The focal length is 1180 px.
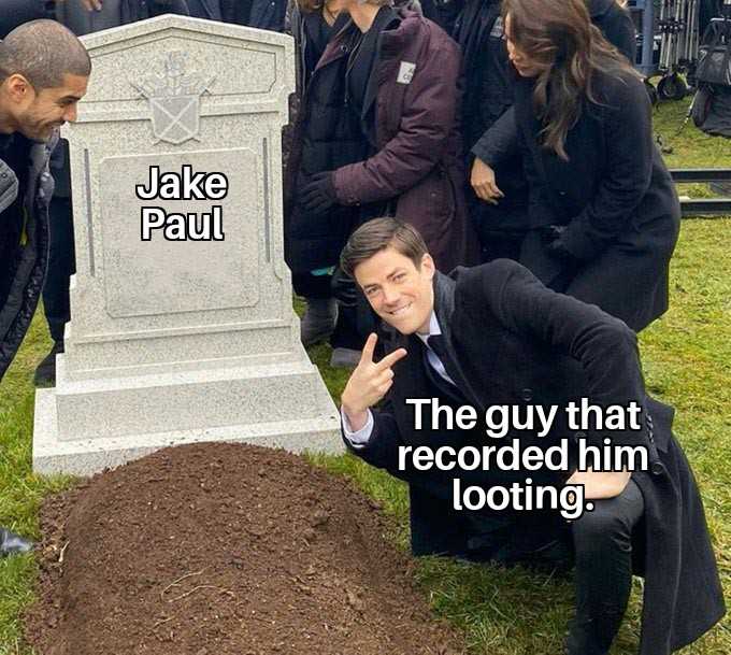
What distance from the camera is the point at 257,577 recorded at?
332 cm

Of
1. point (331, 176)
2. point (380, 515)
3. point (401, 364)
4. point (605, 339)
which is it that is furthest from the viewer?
point (331, 176)

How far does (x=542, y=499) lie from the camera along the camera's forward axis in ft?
11.4

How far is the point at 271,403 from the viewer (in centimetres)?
471

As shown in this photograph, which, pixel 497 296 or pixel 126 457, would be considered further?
pixel 126 457

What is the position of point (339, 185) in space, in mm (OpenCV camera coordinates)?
(-112, -603, 5027)

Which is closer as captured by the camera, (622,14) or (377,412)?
(377,412)

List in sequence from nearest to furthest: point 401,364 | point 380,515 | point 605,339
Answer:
point 605,339 → point 401,364 → point 380,515

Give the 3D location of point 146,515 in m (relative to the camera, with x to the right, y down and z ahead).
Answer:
(-0.67, 0.58, 3.63)

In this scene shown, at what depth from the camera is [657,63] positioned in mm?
12898

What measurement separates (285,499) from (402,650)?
707 millimetres

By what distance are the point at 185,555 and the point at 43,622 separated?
1.73ft

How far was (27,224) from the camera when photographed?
12.8 ft

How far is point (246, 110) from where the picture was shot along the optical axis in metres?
4.49

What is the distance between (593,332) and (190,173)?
203 cm

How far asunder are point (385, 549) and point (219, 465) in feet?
2.02

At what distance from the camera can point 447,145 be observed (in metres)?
4.91

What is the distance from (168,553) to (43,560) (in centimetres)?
66

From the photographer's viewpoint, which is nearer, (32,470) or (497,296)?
(497,296)

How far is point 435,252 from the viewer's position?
4.92m

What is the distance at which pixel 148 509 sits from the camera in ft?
12.0

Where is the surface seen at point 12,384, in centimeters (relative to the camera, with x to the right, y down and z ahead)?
(-168, 27, 563)

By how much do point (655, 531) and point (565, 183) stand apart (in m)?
1.51
